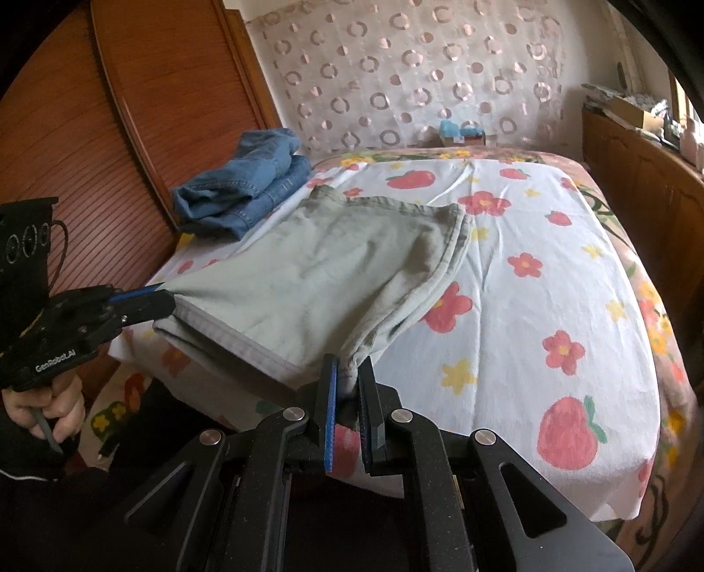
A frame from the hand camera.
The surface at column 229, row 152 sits 102 cm from the camera.
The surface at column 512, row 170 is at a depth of 34 cm.
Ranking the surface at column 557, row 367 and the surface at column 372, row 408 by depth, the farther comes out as the surface at column 557, row 367.
